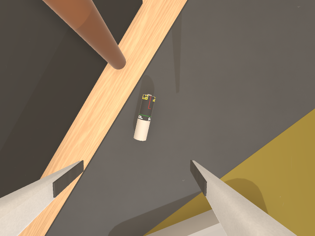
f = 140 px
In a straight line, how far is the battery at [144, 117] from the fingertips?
5.0 centimeters.
